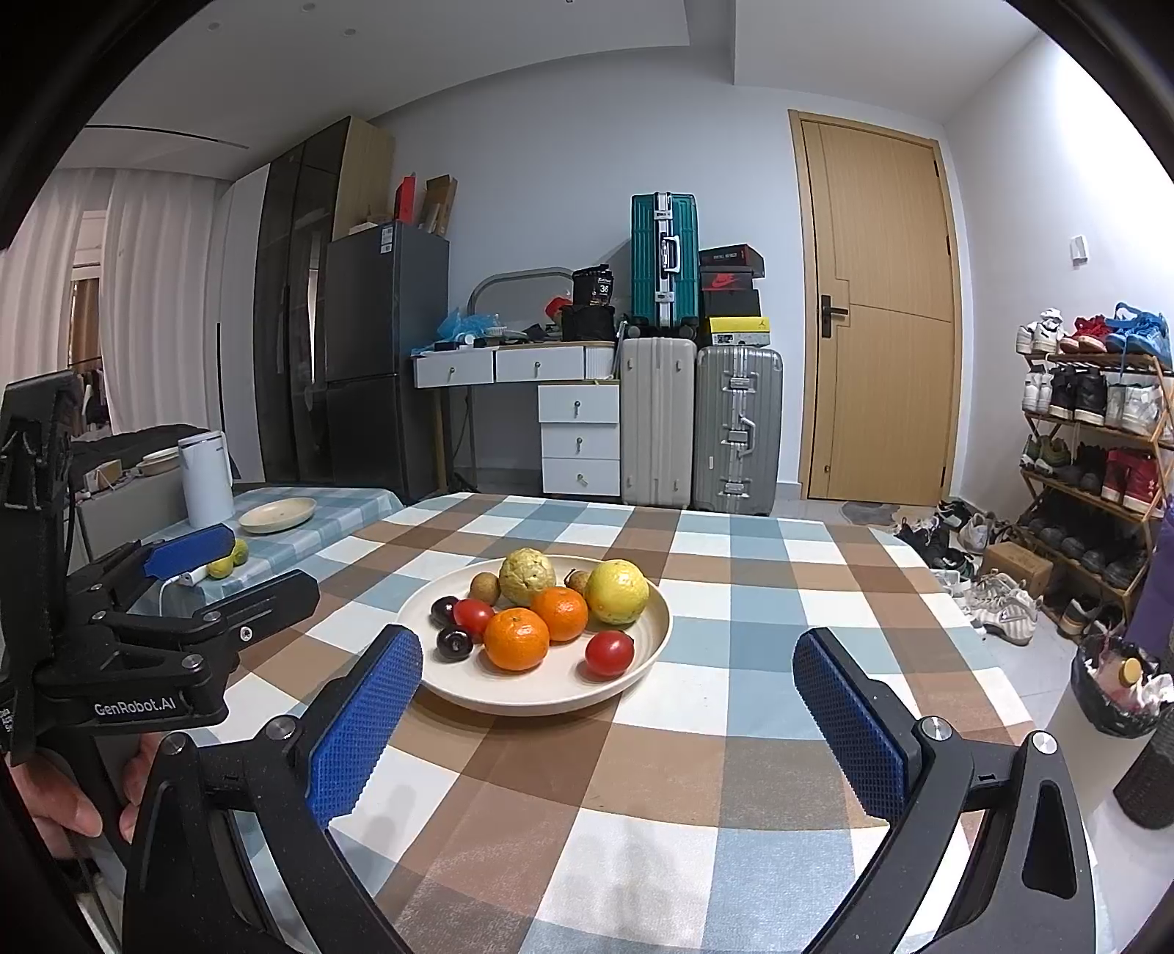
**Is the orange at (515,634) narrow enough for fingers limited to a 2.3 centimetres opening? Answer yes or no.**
No.

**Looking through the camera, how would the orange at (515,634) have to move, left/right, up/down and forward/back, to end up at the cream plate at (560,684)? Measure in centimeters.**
3.2 right, 3.8 down and 0.1 back

